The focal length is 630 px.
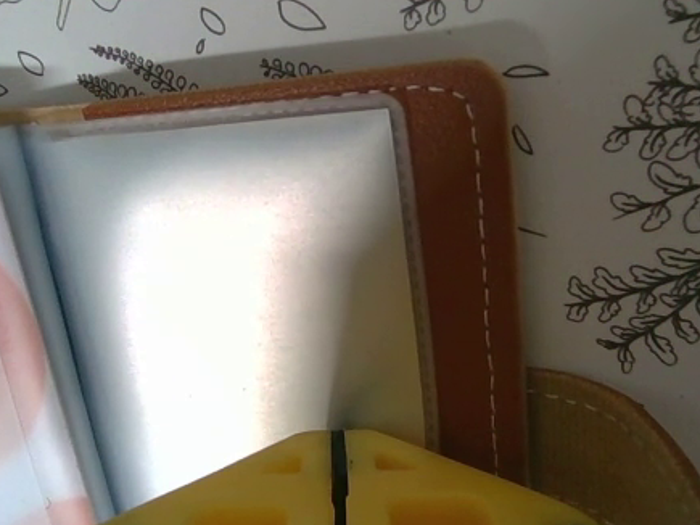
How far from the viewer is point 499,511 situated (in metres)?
0.07

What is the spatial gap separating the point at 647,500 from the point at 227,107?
2.80 inches

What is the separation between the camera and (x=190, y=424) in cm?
10.1

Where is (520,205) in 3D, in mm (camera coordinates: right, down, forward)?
(21, -7, 78)

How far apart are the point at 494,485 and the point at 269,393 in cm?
3.6

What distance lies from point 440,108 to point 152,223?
0.04 meters

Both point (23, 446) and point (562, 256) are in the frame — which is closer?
point (562, 256)

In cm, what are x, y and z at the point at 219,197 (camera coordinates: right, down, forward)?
(-1.7, -0.9, 8.4)

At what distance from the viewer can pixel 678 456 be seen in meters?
0.08

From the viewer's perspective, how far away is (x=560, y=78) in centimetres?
7.2

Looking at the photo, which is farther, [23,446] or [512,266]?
[23,446]

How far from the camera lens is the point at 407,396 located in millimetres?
86

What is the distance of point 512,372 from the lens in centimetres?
8.1

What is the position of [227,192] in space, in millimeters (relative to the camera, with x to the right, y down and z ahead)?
(-16, -9, 83)

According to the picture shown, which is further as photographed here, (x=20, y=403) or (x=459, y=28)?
(x=20, y=403)

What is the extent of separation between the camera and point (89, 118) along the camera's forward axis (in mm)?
86

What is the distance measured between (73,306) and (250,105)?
0.152 feet

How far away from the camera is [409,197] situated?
7.6 cm

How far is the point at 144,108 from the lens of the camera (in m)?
0.08

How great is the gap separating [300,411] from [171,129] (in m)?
0.04
